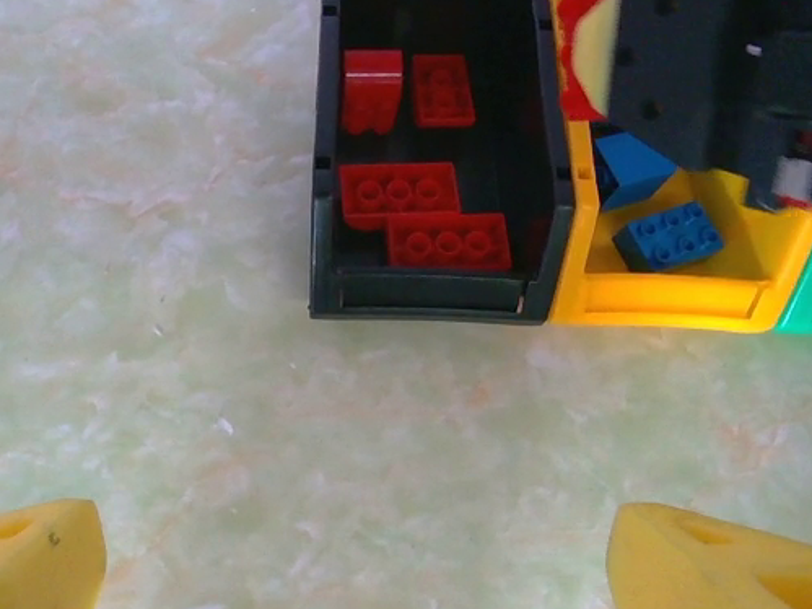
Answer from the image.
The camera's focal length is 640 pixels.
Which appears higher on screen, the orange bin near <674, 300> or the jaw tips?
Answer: The orange bin near <674, 300>.
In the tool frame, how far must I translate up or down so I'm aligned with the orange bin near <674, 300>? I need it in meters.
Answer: Down by 0.087 meters.
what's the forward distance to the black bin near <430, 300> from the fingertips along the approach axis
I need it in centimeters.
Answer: Roughly 20.8 centimeters.
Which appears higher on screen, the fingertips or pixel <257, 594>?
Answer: The fingertips.
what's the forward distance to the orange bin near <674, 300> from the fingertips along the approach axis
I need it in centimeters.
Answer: Roughly 21.4 centimeters.
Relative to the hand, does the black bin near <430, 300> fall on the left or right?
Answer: Right.
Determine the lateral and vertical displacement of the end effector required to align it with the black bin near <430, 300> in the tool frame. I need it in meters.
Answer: Right by 0.035 meters; down by 0.085 meters.
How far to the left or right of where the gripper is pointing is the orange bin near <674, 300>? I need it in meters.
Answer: Right by 0.160 meters.
